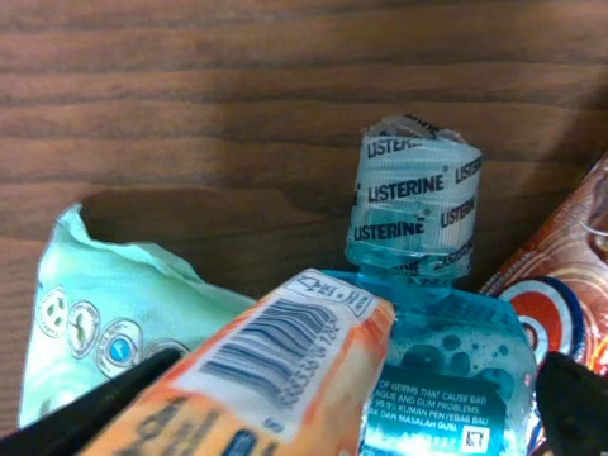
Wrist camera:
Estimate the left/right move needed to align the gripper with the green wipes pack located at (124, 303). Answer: 2 in to the left
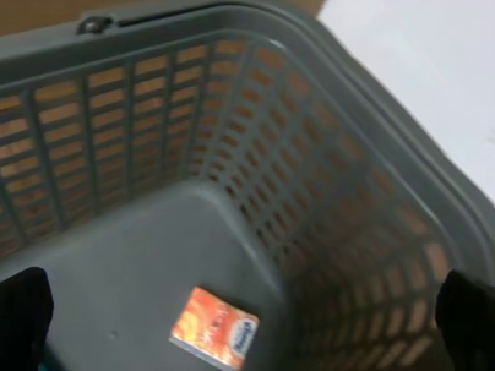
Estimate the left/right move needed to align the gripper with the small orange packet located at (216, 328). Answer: 1 in to the left
